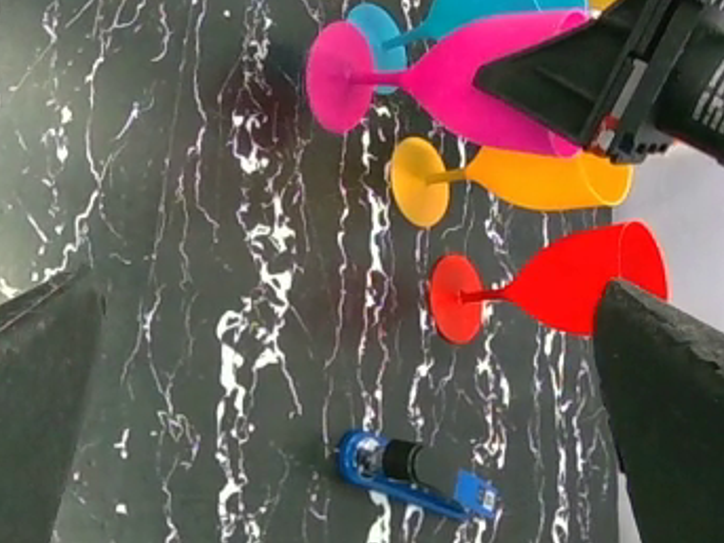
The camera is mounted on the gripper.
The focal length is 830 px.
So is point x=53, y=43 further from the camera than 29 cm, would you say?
yes
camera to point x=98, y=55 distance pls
47.1 cm
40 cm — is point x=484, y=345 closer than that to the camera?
no
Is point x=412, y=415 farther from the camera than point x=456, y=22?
yes
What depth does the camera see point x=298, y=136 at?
58.6 cm
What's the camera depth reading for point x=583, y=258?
60.3 cm
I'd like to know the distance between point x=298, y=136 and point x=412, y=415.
23.3 cm
